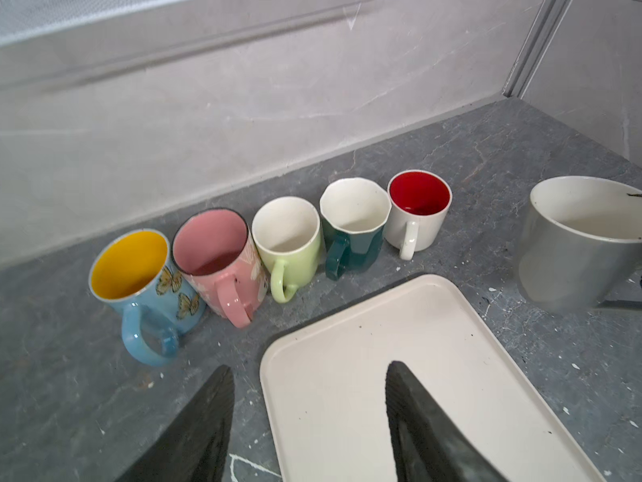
- On which side, left or right, of the fingers is the white mug at (418, 191)?
- Confirmed: right.
- How far is the fingertip position from the pale green mug at (287, 221)?
- 27.3 centimeters in a straight line.
- Lateral shift needed to align the end effector with the dark teal mug at (354, 201)?
- 6.1 centimeters to the right.
